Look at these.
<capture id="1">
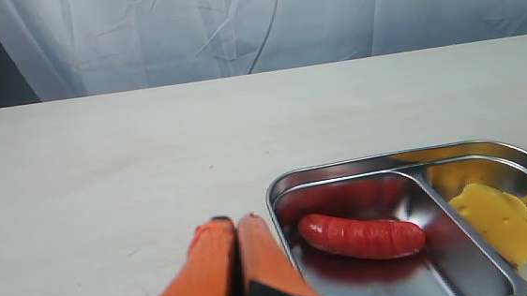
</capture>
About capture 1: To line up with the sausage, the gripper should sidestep right.
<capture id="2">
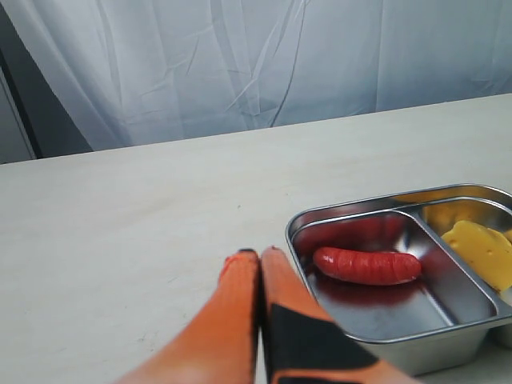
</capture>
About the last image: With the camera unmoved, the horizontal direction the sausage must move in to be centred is left.
